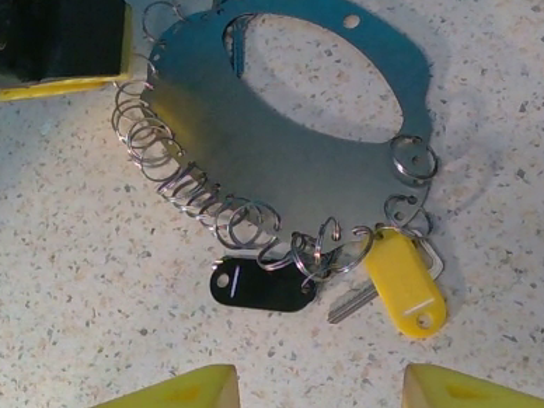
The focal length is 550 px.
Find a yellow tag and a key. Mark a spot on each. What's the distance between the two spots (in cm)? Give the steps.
Yellow tag: at (411, 296), depth ≈ 22.1 cm
Key: at (363, 295), depth ≈ 23.1 cm
Offset in the image plane ≈ 1.8 cm
Depth offset = 23.1 - 22.1 = 1.0 cm
Total distance = sqrt(offset in the image plane^2 + depth offset^2) = sqrt(1.8^2 + 1.0^2) = 2.1 cm
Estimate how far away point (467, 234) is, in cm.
22.8
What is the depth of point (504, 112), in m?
0.243
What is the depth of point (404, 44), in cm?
26.7
